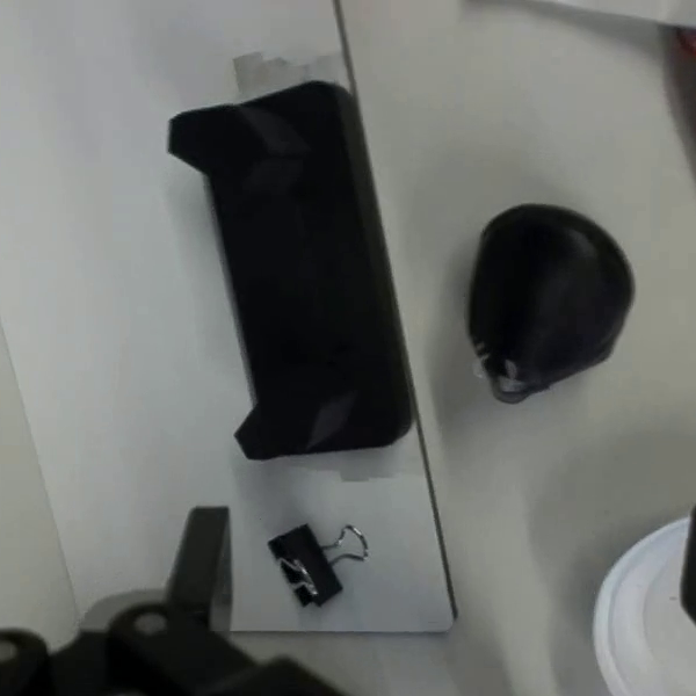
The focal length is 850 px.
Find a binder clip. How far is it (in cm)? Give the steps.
Location: (305, 560)
Edge pixels: (307, 525), (341, 589)
Size in the image = √((341 - 307)² + (589 - 525)²) = 72 px
Actual size ≈ 3.0 cm
Depth = focal length × actual size / size in the image = 850 × 3.0 / 72 = 35.4 cm
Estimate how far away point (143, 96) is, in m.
0.350
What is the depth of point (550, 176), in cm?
29.5
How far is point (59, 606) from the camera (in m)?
0.423
